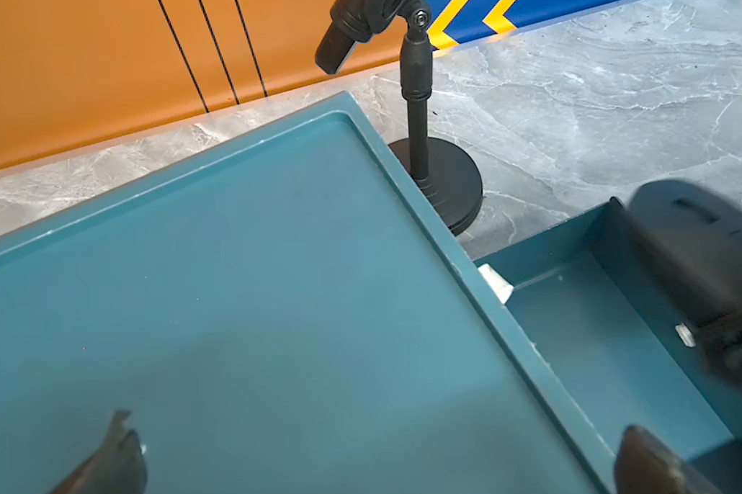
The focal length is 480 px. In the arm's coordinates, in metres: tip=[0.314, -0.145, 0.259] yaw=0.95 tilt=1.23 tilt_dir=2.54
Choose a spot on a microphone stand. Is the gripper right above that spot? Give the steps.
Microphone stand: at (439, 165)
Where the gripper would land: (392, 492)
Gap right in the image ~ 0.039 m
Gap up in the image ~ 0.293 m
Image right, in the arm's axes = (cos(yaw), sin(yaw)) = (cos(0.95), sin(0.95)) = (0.582, 0.813)
Image up, in the arm's axes = (-sin(yaw), cos(yaw)) = (-0.813, 0.582)
Move = gap right * image right + gap up * image up = 0.039 * (0.582, 0.813) + 0.293 * (-0.813, 0.582) = (-0.216, 0.202) m
Target = tip + move = (0.314, -0.145) + (-0.216, 0.202) = (0.098, 0.057) m
Distance to move = sqrt((-0.216)**2 + 0.202**2) = 0.296 m
Lined up (within 0.02 m)? 0.296 >= 0.02, so no
